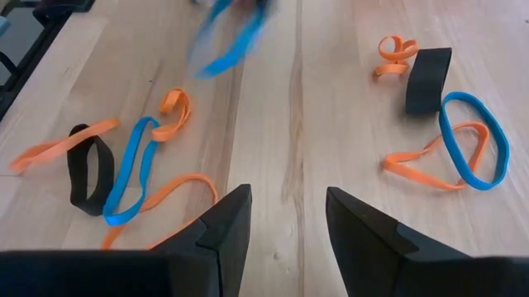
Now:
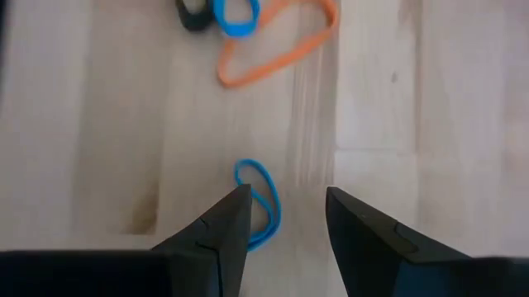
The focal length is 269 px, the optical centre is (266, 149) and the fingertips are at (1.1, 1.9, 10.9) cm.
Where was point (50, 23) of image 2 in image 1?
out of view
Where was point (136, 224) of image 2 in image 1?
out of view
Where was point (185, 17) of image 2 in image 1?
[79, 201]
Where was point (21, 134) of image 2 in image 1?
out of view
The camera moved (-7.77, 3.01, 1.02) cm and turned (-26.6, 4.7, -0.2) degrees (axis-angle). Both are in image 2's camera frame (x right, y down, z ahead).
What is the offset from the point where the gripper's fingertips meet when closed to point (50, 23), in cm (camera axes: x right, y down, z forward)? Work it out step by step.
Same point in image 1: out of view, so can't triangulate
Estimated depth ~ 14.8 cm
Right of the camera ~ -12.1 cm
Down from the camera ~ -7.1 cm
From the fingertips = (right, down, depth) - fingertips = (-12.1, -7.1, 14.8) - (1.1, 1.9, 10.9) = (-13.2, -9.0, 3.9) cm
Would the fingertips close on that exact spot? no
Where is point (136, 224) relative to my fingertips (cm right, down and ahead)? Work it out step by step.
Same point in image 1: out of view, so can't triangulate
Estimated depth ~ 14.1 cm
Right of the camera = (x - centre x) * depth / focal length = (136 - 266) * 14.1 / 269 = -6.8 cm
Down from the camera = (y - centre y) * depth / focal length = (224 - 149) * 14.1 / 269 = 3.9 cm
From the fingertips = (right, down, depth) - fingertips = (-6.8, 3.9, 14.1) - (1.1, 1.9, 10.9) = (-7.9, 2.0, 3.2) cm
Would the fingertips close on that exact spot? no
